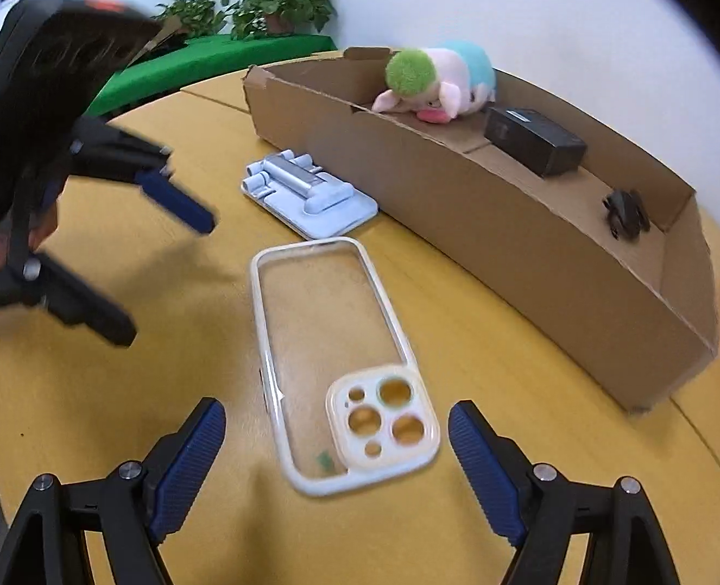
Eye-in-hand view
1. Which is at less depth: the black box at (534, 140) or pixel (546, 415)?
pixel (546, 415)
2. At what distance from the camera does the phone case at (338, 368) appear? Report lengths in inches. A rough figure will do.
7in
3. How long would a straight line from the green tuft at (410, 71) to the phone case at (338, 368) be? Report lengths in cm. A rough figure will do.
32cm
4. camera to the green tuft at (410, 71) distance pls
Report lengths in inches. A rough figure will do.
12in
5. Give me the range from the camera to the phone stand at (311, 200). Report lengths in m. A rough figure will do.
0.22m
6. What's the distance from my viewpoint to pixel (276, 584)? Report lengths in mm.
97mm
